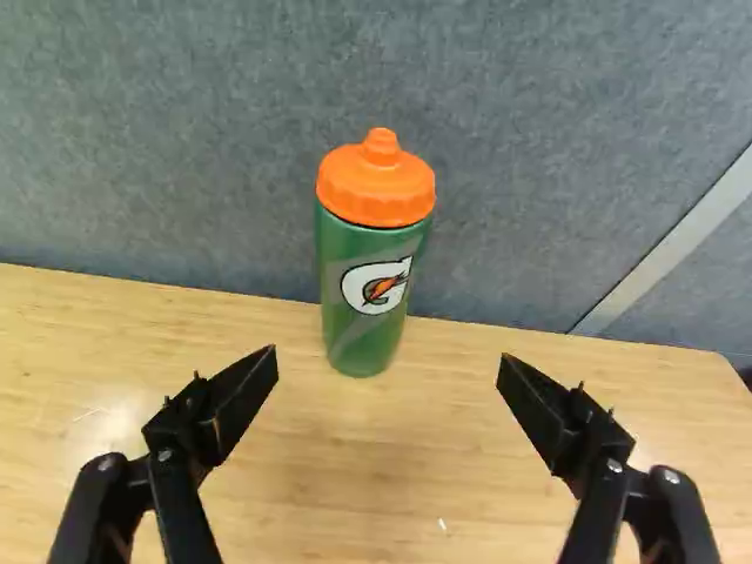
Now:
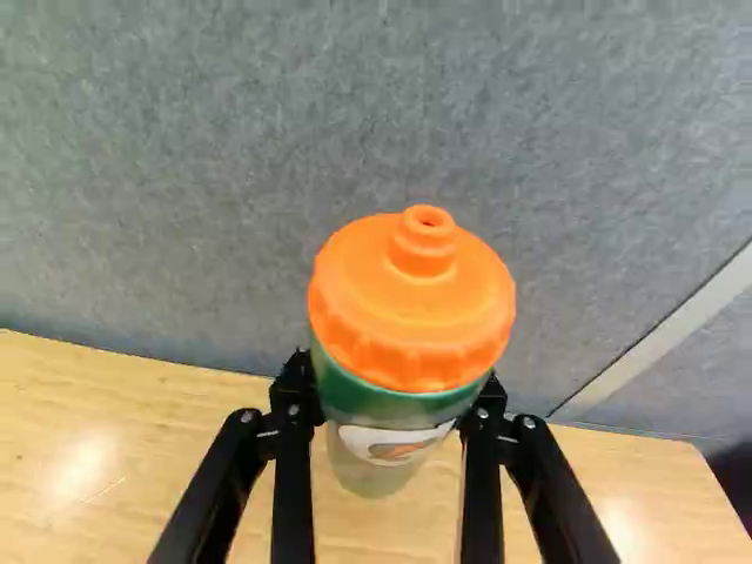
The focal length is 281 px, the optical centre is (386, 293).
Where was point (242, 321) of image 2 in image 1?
[245, 233]
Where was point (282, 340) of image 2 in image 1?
[288, 255]
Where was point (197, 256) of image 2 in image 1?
[189, 148]
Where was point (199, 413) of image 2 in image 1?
[209, 328]
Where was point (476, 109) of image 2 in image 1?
out of view
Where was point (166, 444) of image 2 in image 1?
[177, 357]
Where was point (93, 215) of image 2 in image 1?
[74, 104]
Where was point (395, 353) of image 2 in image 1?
moved
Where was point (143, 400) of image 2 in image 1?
[150, 318]
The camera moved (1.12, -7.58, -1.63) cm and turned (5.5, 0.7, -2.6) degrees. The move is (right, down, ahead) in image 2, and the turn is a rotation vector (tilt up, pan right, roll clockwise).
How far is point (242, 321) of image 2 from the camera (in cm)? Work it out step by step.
In image 1: (245, 233)
Lens distortion: small
Without the rotation = (245, 233) rotated by (-5.5, -0.7, 2.6) degrees = (245, 254)
Disparity in y = 254 − 321 = -67 px
Pixels from centre = 254 − 293 = -39 px
Depth = (focal length × move down − pixels from centre × move ahead) / disparity = (281 × (-7.58) − (-39) × (-1.63)) / (-67) = (-2129.98 − 63.57) / (-67) = -2193.55 / (-67) = 32.7 cm
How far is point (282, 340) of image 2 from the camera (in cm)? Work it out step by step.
In image 1: (288, 255)
Lens distortion: small
Without the rotation = (288, 255) rotated by (-5.5, -0.7, 2.6) degrees = (286, 278)
Disparity in y = 278 − 340 = -62 px
Pixels from centre = 278 − 293 = -15 px
Depth = (focal length × move down − pixels from centre × move ahead) / disparity = (281 × (-7.58) − (-15) × (-1.63)) / (-62) = (-2129.98 − 24.45) / (-62) = -2154.43 / (-62) = 34.7 cm
